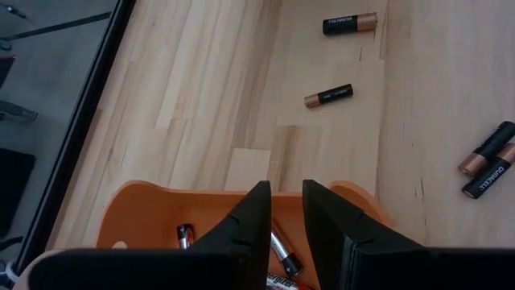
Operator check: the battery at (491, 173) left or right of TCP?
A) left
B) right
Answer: B)
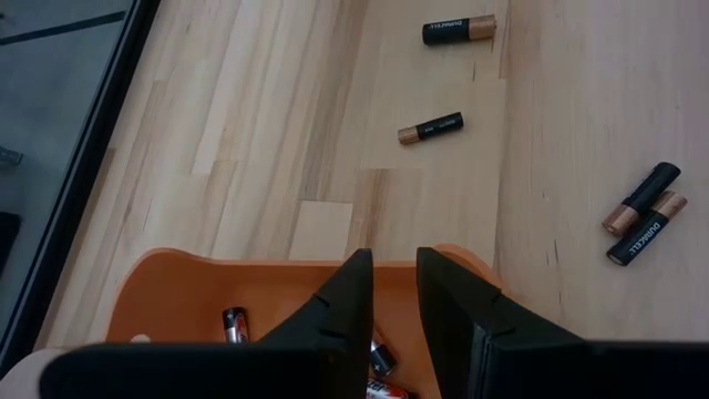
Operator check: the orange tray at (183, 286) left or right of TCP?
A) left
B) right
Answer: A)
